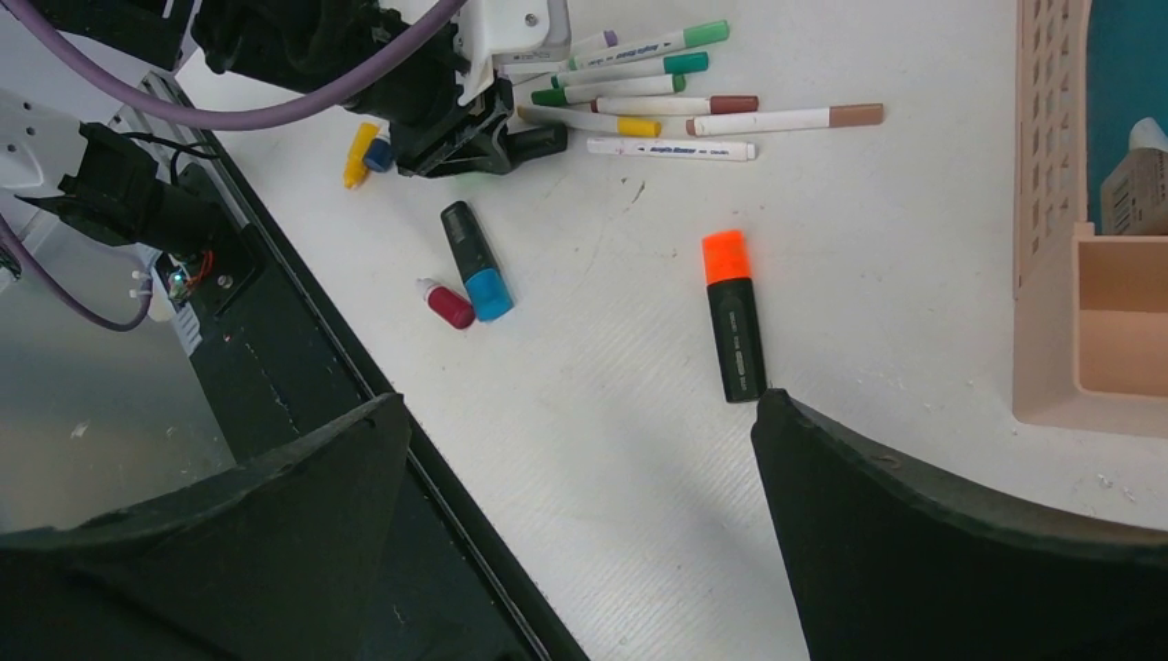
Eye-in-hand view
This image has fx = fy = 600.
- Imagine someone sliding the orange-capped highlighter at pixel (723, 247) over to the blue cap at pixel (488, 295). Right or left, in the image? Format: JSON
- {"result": "left"}
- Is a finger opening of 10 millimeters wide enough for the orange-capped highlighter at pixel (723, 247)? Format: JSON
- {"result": false}
